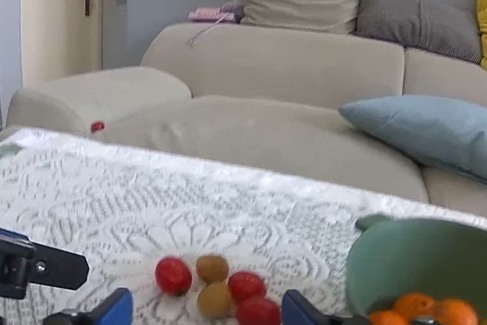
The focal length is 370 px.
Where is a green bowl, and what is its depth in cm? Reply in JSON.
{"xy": [444, 260], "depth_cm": 25.5}
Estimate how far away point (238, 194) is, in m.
0.491
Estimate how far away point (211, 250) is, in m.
0.362
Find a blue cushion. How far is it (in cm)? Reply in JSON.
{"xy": [457, 135], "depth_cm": 58.2}
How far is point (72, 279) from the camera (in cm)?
17.6
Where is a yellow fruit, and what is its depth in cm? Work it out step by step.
Pixel: (214, 302)
Edges: (208, 285), (221, 318)
Apparent size = sqrt((221 - 208)**2 + (318 - 285)**2) = 35 px
Actual size ~ 2.7 cm
Distance from the camera = focal length * actual size / apparent size = 370 * 2.7 / 35 = 28.5 cm
